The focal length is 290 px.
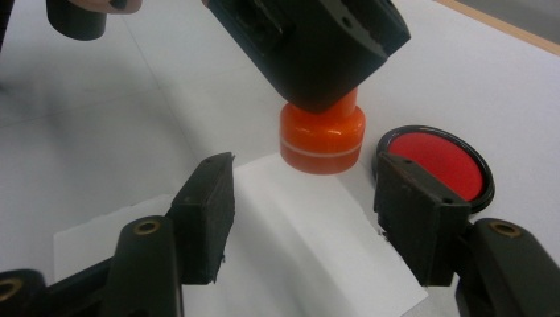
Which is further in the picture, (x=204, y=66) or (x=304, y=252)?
(x=204, y=66)

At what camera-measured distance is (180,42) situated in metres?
0.266

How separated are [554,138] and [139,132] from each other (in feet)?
0.986

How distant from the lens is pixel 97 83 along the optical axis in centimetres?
21.8

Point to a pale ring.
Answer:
(322,155)

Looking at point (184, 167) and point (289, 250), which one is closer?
point (289, 250)

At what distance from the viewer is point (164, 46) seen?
260mm

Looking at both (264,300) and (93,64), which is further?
(93,64)

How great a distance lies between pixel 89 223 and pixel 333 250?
0.125 metres

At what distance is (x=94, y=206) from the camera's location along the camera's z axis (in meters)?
0.152

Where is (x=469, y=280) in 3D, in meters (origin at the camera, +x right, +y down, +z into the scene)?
(0.042, 0.027, 0.063)

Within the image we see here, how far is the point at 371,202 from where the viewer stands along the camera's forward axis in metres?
0.165

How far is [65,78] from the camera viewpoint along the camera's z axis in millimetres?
219

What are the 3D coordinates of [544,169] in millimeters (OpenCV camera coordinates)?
(179, 8, 192)

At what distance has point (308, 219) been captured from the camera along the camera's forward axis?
15.5 centimetres

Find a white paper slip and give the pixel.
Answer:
(317,223)

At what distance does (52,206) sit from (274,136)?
13.1 centimetres

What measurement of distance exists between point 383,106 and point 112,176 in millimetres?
195

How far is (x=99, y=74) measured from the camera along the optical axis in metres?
0.226
